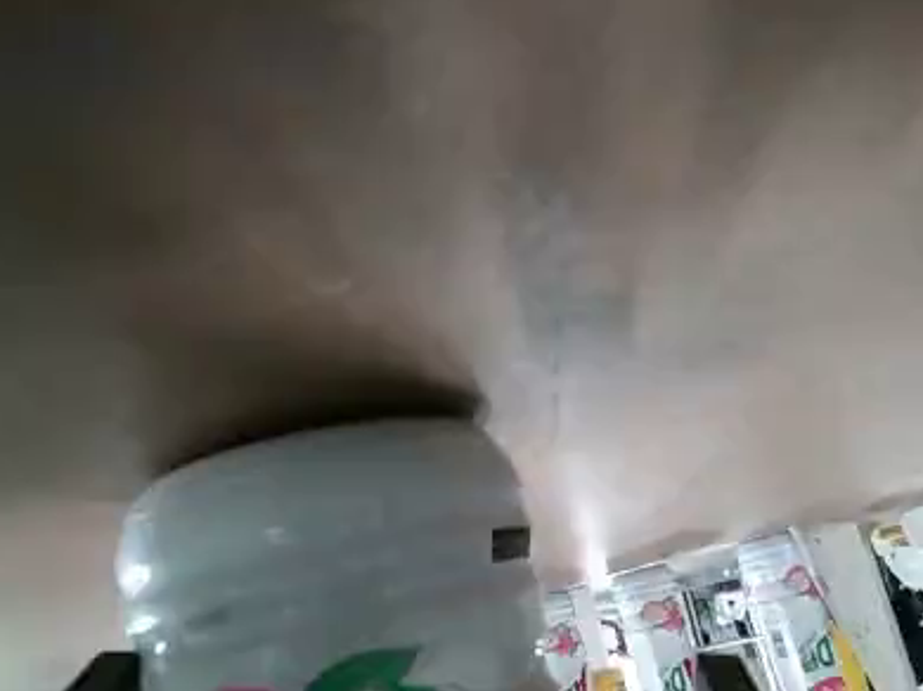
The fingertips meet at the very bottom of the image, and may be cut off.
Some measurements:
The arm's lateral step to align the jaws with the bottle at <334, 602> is 0.9 centimetres left.
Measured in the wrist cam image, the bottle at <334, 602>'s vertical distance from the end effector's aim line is 2.7 centimetres up.
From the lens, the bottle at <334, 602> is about 11.4 centimetres away.
